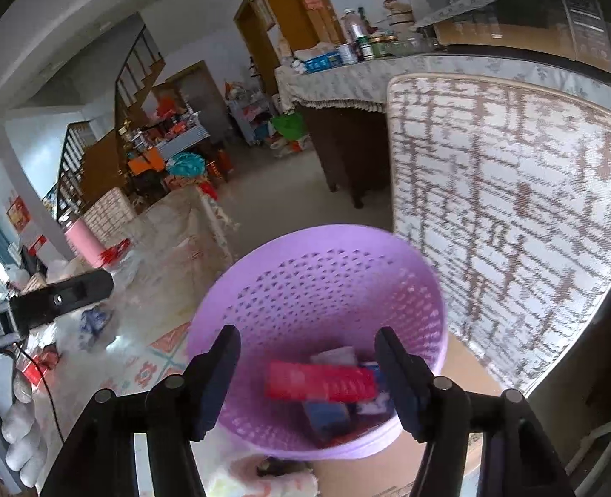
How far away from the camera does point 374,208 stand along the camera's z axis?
5.230 ft

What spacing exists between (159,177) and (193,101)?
8.241 feet

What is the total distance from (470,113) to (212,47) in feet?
17.027

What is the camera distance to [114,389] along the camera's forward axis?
220mm

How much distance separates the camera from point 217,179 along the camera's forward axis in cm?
298.3

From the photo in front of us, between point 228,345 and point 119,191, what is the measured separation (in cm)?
116.9

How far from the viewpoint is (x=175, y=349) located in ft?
0.775

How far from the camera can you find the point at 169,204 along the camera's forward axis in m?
0.656

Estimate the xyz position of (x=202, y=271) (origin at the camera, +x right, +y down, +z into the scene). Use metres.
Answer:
(-0.143, 0.031, 0.342)

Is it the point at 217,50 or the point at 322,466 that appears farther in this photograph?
the point at 217,50

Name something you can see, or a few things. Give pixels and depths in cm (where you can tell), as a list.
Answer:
- round purple perforated plastic basket (324, 291): 31.7 cm
- long red cardboard box (320, 380)

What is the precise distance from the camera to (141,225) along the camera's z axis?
627mm

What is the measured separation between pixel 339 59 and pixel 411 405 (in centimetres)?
130.5

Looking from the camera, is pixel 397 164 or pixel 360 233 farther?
pixel 397 164

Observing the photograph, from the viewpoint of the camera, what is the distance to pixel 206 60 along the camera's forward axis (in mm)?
3660

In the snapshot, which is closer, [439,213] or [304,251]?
[304,251]

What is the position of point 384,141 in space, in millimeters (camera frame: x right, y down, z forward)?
(495, -676, 1496)

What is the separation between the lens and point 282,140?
9.800 ft
